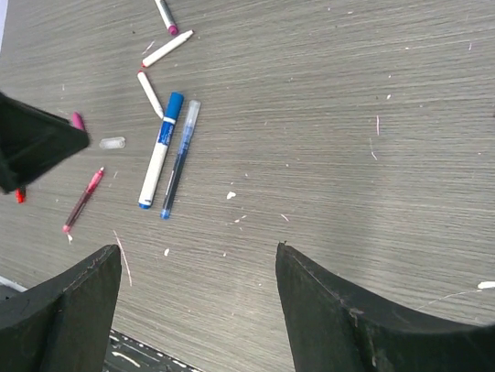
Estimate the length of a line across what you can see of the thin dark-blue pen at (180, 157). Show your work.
Actual size ≈ 14.0 cm
Opposite edges: (165, 218), (195, 101)
Size in pixels = sqrt((195 - 165)^2 + (218 - 101)^2) = 121 px
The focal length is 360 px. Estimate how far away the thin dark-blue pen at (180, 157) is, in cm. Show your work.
Distance from the camera = focal length * actual size / size in pixels = 360 * 14.0 / 121 = 41.7 cm
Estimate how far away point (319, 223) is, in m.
0.326
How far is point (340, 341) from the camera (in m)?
0.080
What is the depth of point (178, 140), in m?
0.429
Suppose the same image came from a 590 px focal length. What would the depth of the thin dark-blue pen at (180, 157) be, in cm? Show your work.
Distance from the camera = focal length * actual size / size in pixels = 590 * 14.0 / 121 = 68.3 cm
